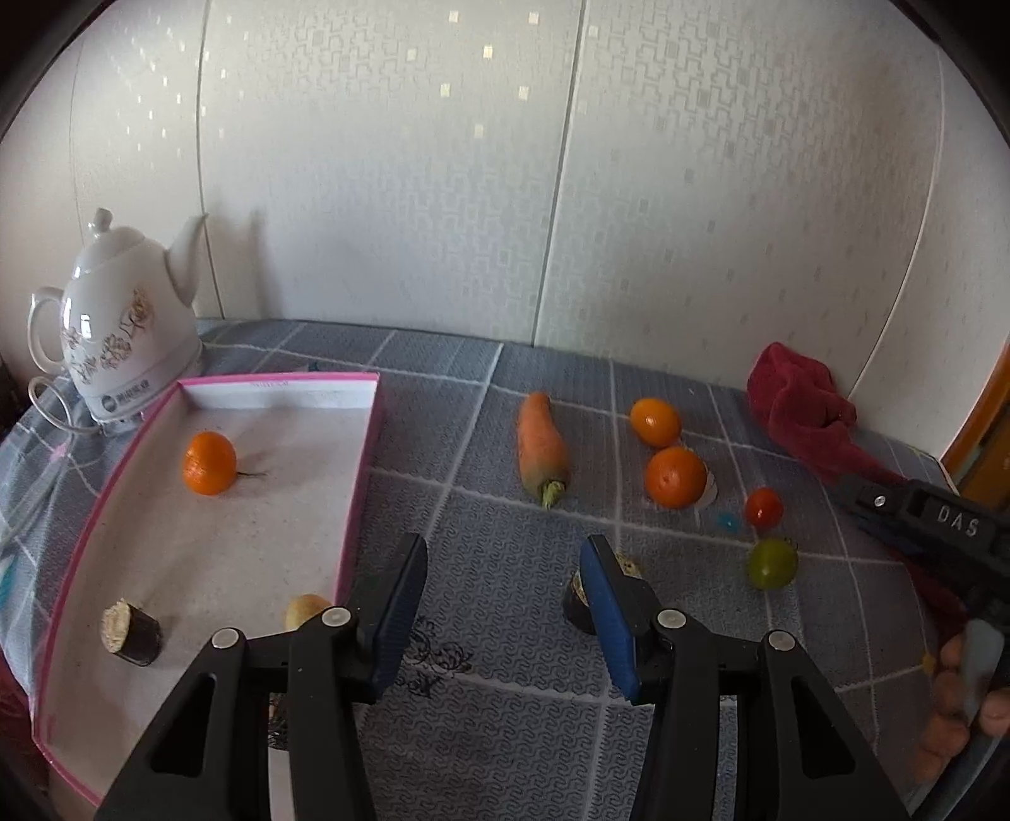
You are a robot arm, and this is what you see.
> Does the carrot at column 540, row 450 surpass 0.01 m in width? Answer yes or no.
yes
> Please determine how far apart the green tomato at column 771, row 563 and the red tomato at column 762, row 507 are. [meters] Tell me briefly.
I'd say 0.050 m.
